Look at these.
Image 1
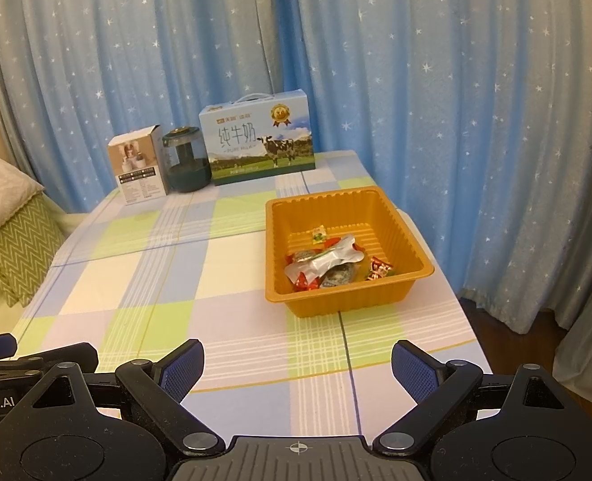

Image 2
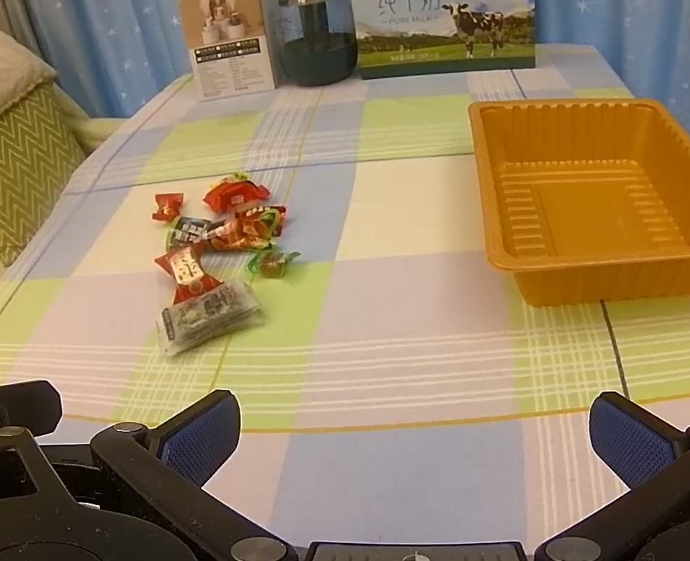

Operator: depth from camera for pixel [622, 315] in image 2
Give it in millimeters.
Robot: 364 millimeters.
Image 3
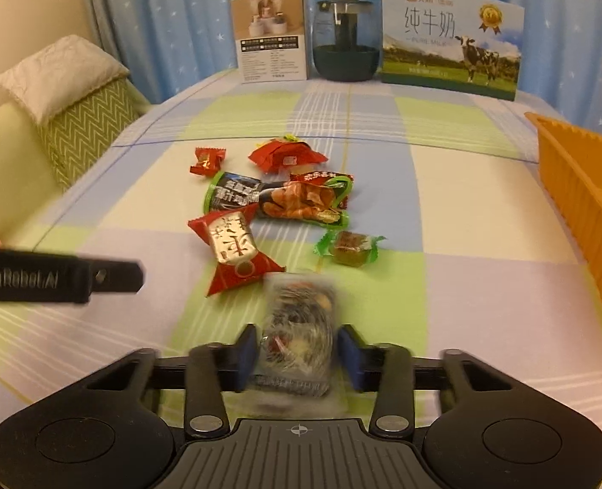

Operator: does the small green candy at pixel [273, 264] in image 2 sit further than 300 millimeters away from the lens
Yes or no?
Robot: Yes.
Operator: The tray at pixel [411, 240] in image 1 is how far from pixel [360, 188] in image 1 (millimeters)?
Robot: 190 millimeters.
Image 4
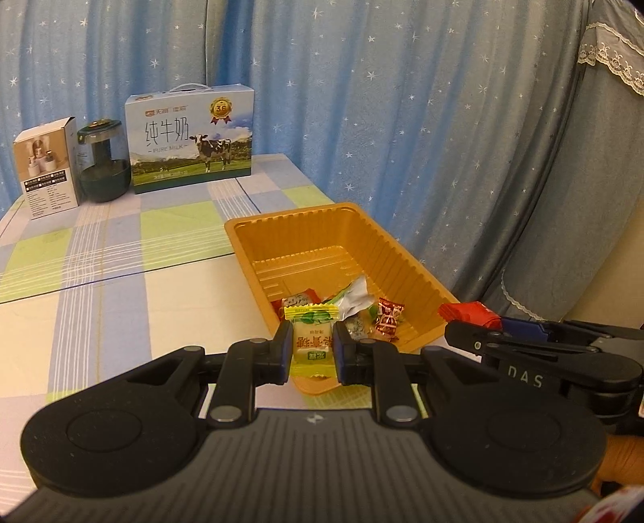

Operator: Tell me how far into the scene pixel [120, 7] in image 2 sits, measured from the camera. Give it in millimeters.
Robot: 1266 millimeters.
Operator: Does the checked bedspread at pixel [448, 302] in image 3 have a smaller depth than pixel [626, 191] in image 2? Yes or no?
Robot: Yes.
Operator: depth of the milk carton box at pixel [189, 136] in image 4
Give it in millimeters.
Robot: 554 millimeters.
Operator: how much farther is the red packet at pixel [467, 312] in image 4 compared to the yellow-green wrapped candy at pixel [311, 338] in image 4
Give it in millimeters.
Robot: 45 millimeters.
